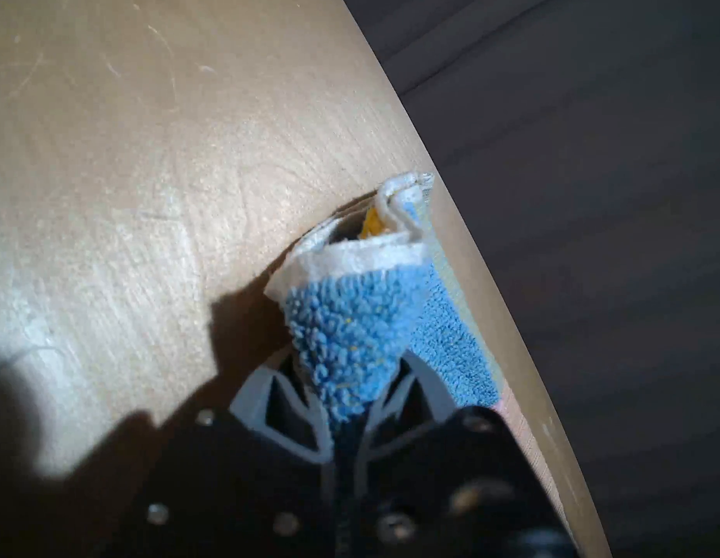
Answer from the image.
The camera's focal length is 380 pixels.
(1) How much farther than the point at <23, 214> is the point at <295, 99> from the camera? (in m) Number only.
Solution: 0.099
(2) At what distance from the camera does the point at <485, 231> appear? (in m) Number only.
Solution: 0.834
(3) Depth reading at the point at <243, 99>? (in m) Number only.
Solution: 0.142
(4) From the camera, how far is the point at <49, 361>? (in m) Number only.
Solution: 0.071
(5) The point at <27, 409> is less than 0.044 m from camera, true? Return a boolean.
Solution: False
(6) Let me know the depth of the point at <21, 182>. (in m) Number only.
Solution: 0.074
(7) Between the point at <27, 409> and the point at <21, 182>, what's the distance? (in m) Number only.
Solution: 0.050
